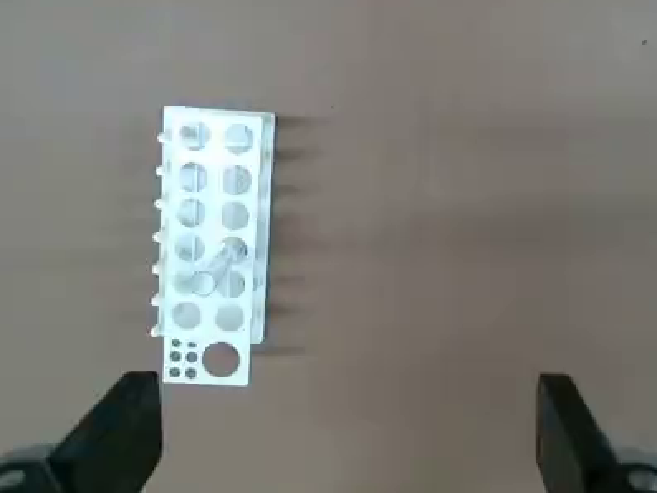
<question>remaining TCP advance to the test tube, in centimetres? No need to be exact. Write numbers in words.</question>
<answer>thirty-five centimetres</answer>
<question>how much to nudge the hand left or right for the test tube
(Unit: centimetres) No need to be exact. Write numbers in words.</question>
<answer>thirteen centimetres left</answer>
